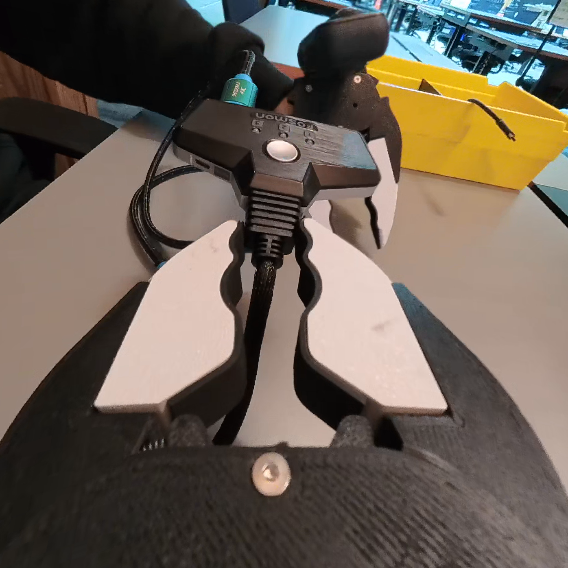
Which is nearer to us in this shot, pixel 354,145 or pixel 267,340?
pixel 354,145
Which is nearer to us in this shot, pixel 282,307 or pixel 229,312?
pixel 229,312
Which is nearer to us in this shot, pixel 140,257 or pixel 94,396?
pixel 94,396
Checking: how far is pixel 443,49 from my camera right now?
~4259 mm
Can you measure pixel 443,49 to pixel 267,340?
~5647 mm
